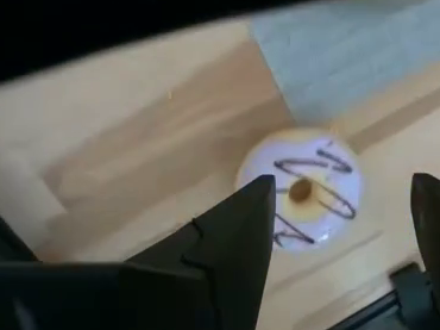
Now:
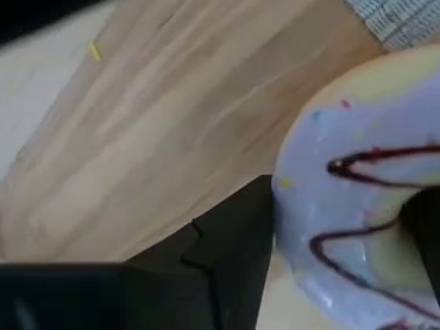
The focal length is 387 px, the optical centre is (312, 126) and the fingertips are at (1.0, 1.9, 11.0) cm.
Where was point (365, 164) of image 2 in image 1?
[288, 164]
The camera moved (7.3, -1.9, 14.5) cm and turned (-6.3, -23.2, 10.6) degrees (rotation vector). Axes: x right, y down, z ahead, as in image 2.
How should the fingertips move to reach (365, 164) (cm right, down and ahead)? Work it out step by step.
In image 1: (288, 164)
Lens distortion: small
Without the rotation = (288, 164) rotated by (6.3, 23.2, -10.6) degrees = (453, 111)
Parallax in x = 453 - 365 = 88 px
Pixels from centre = 453 - 312 = 141 px
Depth = (focal length * move right - pixels from centre * move ahead) / parallax = (387 * 7.3 - 141 * 14.5) / 88 = (2825.1 - 2044.5) / 88 = 780.6 / 88 = 8.9 cm
Right of the camera = (x - centre x) * depth / focal length = (365 - 312) * 8.9 / 387 = 1.2 cm
Down from the camera = (y - centre y) * depth / focal length = (164 - 126) * 8.9 / 387 = 0.9 cm
From the fingertips = (right, down, depth) - fingertips = (1.2, 0.9, 8.9) - (1.0, 1.9, 11.0) = (0.2, -1.0, -2.1) cm
Between the fingers? maybe
